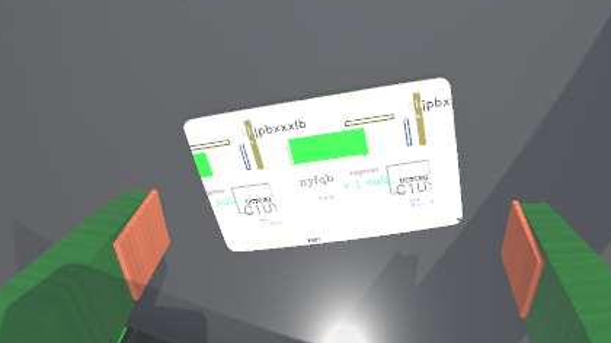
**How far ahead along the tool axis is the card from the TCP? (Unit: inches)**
about 1.5 in

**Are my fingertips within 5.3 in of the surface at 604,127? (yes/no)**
yes

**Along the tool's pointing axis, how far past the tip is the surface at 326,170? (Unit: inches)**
about 1.5 in

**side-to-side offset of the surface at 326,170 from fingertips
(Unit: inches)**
0.2 in to the left

